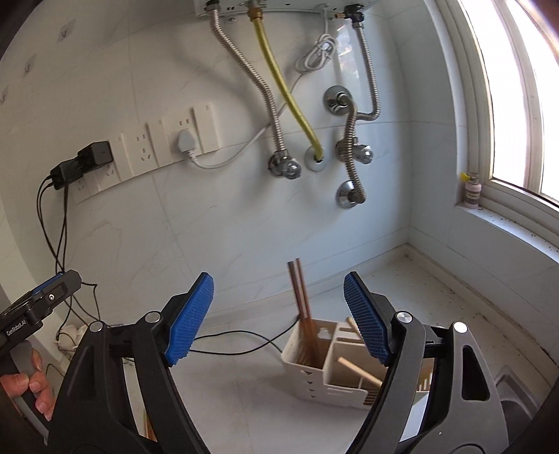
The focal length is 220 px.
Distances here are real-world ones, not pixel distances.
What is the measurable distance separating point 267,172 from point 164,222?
8.74 inches

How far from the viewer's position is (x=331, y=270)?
526 millimetres

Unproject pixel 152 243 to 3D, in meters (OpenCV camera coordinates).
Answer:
(-0.257, 0.047, 0.386)

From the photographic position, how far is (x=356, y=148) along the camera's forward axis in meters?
0.347

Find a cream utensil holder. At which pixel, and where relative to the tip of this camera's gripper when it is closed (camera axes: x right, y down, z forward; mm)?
(314, 381), offset (46, 170, 87)

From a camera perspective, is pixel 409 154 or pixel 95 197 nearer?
pixel 95 197

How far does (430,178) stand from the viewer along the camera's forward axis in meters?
0.425

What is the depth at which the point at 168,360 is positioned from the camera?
2.21 inches

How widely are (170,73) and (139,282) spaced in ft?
1.447

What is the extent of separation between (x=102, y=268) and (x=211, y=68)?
487 mm

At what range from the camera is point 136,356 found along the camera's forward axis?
49 mm

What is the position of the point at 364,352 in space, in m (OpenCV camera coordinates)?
(0.108, 0.164, 0.213)

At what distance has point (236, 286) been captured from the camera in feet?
1.551

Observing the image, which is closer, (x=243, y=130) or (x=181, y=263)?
(x=243, y=130)

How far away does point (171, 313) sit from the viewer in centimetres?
7.6

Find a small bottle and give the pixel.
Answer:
(471, 190)

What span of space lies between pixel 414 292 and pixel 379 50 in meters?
0.594

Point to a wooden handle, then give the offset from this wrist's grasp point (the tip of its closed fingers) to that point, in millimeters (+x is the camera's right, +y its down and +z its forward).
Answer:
(358,371), offset (110, 171, 97)

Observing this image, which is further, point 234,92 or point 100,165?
point 234,92

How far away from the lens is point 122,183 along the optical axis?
32.6cm
